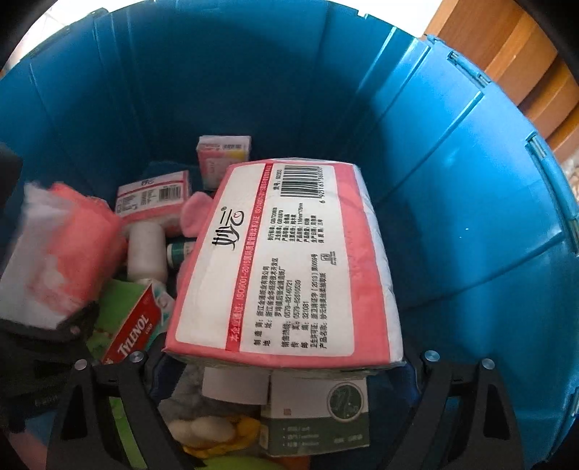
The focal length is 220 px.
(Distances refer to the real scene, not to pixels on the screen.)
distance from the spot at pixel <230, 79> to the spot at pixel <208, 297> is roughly 10.8 in
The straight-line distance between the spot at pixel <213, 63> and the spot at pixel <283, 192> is 9.3 in.
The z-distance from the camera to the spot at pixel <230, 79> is 8.7 in.
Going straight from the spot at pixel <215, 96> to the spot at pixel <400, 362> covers 13.0 in.
